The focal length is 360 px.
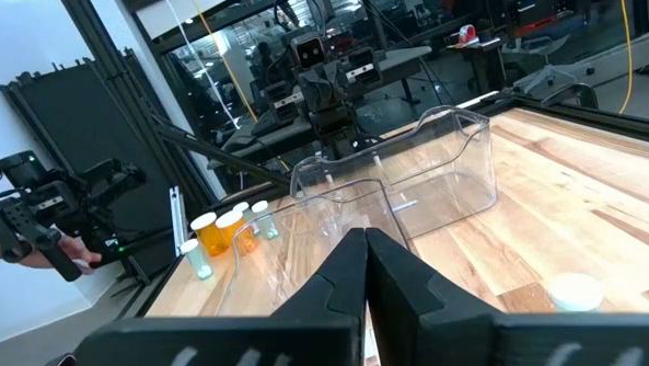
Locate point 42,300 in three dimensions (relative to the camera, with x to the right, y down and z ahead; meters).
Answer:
(-2.144, 0.894, 2.743)

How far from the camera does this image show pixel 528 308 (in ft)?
0.93

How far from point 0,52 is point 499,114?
3.50 metres

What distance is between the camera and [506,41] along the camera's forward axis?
88.34 inches

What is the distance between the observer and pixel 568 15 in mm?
2089

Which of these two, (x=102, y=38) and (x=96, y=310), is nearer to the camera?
(x=102, y=38)

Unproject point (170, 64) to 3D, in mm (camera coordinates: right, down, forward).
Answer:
(-1589, -1226, 3689)

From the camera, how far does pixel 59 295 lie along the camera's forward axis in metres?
2.76

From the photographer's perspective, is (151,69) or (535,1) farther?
(151,69)

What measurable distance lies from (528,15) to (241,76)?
2.63 meters

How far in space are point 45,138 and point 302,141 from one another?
8.253 feet

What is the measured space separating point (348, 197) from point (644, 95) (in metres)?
3.19

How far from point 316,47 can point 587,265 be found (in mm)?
463

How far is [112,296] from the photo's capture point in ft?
9.34

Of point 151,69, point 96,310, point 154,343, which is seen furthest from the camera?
point 151,69

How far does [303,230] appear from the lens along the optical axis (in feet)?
1.92

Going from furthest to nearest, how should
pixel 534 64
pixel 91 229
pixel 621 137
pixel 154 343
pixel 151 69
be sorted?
pixel 151 69 → pixel 534 64 → pixel 91 229 → pixel 621 137 → pixel 154 343

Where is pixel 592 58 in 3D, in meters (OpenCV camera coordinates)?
(2.450, -1.136, 3.136)

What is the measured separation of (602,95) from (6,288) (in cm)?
483.3

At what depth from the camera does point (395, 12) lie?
3360 millimetres

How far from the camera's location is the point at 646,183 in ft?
1.20

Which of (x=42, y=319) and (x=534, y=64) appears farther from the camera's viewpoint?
(x=534, y=64)

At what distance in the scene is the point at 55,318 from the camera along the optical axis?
2798 mm
